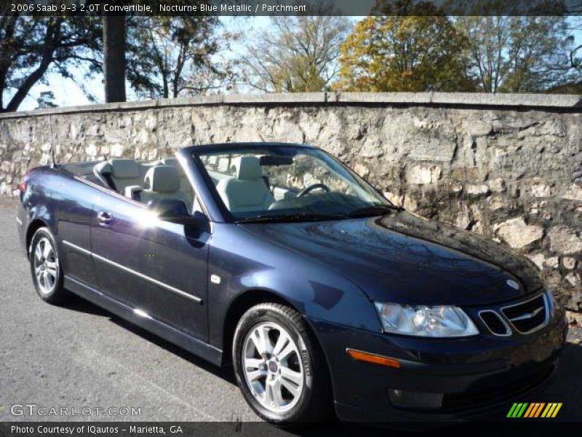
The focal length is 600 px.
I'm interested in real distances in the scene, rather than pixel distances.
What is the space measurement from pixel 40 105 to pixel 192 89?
1028 centimetres

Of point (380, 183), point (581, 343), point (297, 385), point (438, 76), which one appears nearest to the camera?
point (297, 385)

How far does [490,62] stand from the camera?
39875 millimetres

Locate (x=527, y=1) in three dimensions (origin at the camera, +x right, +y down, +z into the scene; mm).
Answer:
(12936, -11824, 32875)

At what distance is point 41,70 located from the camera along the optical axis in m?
24.9

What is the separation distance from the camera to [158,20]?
1566 centimetres

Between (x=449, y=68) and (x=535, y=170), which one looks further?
(x=449, y=68)

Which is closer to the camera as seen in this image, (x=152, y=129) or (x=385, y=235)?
(x=385, y=235)

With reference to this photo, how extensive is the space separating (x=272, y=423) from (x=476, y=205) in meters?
3.37

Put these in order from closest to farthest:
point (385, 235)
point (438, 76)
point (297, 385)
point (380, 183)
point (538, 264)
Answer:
point (297, 385)
point (385, 235)
point (538, 264)
point (380, 183)
point (438, 76)

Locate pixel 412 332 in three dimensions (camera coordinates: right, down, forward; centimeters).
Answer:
(54, 51, 269)

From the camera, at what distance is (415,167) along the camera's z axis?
6.03m

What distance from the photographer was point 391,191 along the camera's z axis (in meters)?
6.24

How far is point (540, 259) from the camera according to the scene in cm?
529

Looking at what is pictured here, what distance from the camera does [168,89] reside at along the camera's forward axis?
98.5ft

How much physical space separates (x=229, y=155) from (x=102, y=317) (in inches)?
67.6

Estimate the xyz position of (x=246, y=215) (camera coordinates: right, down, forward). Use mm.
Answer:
(-270, -20, 3635)

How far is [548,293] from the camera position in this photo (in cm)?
333

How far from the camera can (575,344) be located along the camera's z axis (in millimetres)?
4445

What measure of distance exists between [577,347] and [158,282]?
9.92 feet

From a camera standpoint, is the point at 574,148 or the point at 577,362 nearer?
the point at 577,362

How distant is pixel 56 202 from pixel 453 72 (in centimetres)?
3490

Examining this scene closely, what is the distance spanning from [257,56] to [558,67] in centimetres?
2499
